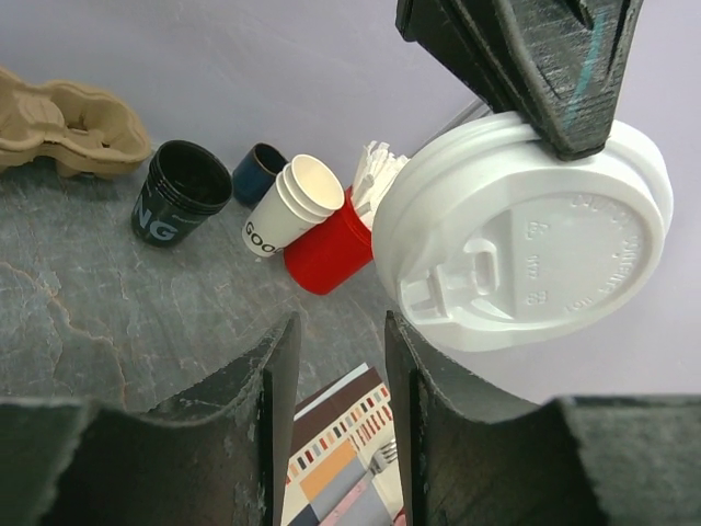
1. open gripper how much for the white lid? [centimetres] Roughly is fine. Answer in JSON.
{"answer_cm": 8}
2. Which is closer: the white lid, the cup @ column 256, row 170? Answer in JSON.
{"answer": "white lid"}
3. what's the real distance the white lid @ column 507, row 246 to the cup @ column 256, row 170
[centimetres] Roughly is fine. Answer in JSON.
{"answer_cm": 54}
